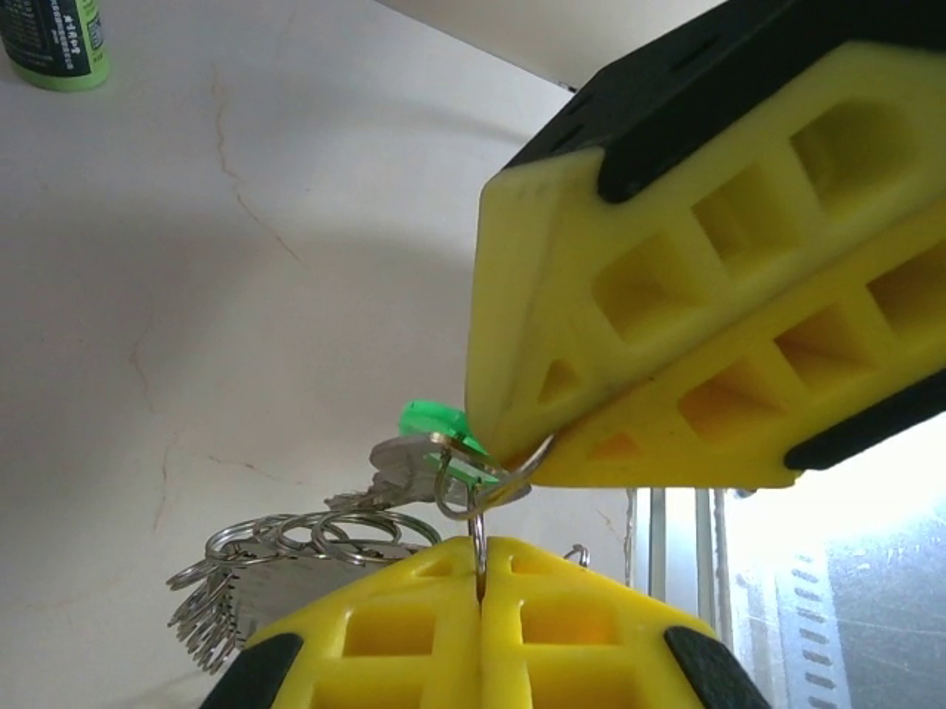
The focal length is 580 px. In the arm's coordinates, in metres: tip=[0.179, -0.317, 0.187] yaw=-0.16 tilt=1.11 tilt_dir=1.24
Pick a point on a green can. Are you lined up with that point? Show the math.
Green can: pixel (53, 45)
Spot straight below the gripper: (483, 569)
Offset right in the picture ≈ -0.204 m
Offset up in the picture ≈ 0.299 m
Picture right, in the arm's axes = (cos(yaw), sin(yaw)) = (cos(-0.16), sin(-0.16)) = (0.987, -0.159)
Picture up, in the arm's axes = (-sin(yaw), cos(yaw)) = (0.159, 0.987)
Move = offset right × picture right + offset up × picture up = -0.204 × (0.987, -0.159) + 0.299 × (0.159, 0.987) = (-0.154, 0.328) m
Target = tip + move = (0.179, -0.317) + (-0.154, 0.328) = (0.025, 0.011) m
Length of the move = √((-0.154)² + 0.328²) = 0.362 m
Lined up (within 0.02 m)? 0.362 ≥ 0.02, so no
